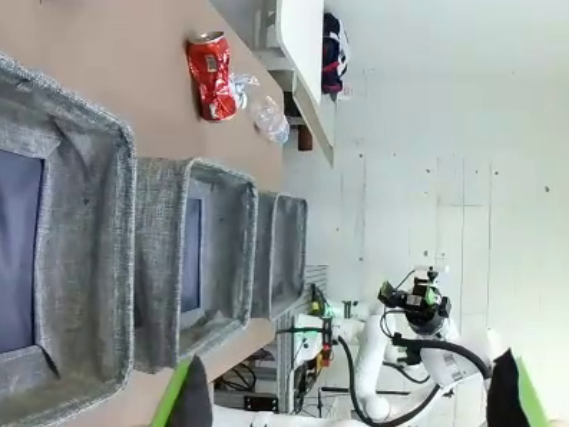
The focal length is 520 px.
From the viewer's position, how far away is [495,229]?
3.258m

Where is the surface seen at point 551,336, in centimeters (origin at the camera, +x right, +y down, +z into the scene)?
(179.4, 82.2, 312.1)

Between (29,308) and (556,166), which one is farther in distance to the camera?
(556,166)

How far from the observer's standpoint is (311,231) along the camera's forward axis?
3.514 metres

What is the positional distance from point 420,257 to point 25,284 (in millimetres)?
3172

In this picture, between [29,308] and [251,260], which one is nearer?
[29,308]

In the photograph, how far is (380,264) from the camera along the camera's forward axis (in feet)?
11.141

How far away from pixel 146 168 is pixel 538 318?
3307 mm

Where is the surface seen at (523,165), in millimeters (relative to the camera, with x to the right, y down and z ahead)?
(1609, -336, 3245)

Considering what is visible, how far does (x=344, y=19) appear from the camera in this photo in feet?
9.155

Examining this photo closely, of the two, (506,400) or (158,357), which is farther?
(158,357)

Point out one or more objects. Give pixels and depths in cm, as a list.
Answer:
- baskets (88, 242): 43.2 cm

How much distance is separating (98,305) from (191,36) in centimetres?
43.7

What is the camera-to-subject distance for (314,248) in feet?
11.461

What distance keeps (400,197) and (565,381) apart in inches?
68.48

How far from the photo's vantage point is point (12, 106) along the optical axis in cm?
34.7

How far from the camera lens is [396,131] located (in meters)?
3.456

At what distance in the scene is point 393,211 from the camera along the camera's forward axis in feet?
11.202
